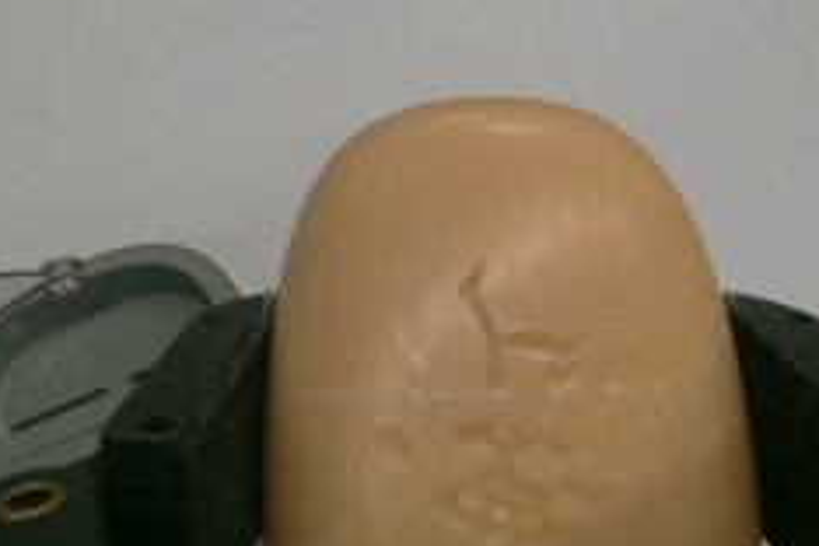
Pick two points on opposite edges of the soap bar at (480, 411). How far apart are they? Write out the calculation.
Physical size: about 5.0 cm
Endpoints: (267, 411), (743, 411)
Apparent size = 743 - 267 = 476 px
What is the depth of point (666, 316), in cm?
8.0
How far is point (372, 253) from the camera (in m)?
0.082
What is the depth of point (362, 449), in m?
0.074
